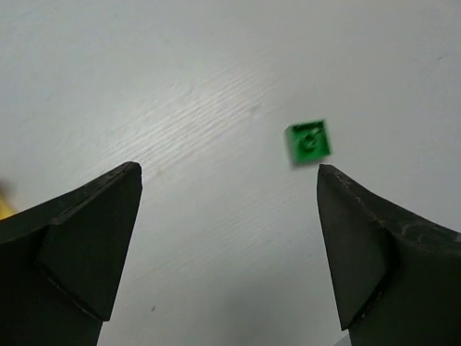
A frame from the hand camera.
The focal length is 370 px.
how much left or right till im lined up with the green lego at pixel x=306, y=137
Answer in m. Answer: Something like 0.063 m right.
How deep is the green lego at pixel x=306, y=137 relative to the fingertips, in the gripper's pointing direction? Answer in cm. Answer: 11.8 cm forward.
